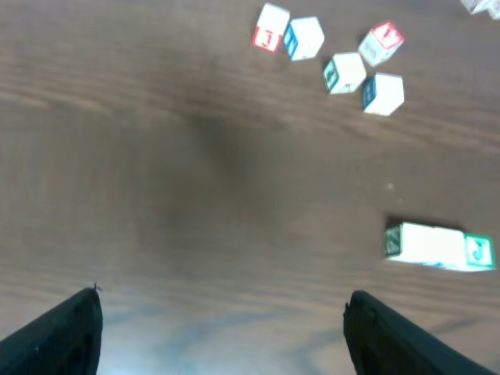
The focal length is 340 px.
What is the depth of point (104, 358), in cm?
26.8
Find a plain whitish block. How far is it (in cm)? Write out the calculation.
Pixel: (345, 69)
Endpoints: (339, 54), (349, 91)
Span in the image = √((349 - 339)² + (91 - 54)²) = 38 px
Actual span ≈ 4.1 cm
Depth = focal length × actual span / span in the image = 340 × 4.1 / 38 = 36.7 cm
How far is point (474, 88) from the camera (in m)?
0.396
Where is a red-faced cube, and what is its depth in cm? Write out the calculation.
Pixel: (274, 19)
Endpoints: (257, 23), (284, 32)
Span in the image = √((284 - 257)² + (32 - 23)²) = 28 px
Actual span ≈ 2.9 cm
Depth = focal length × actual span / span in the image = 340 × 2.9 / 28 = 35.2 cm
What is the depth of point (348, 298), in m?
0.306
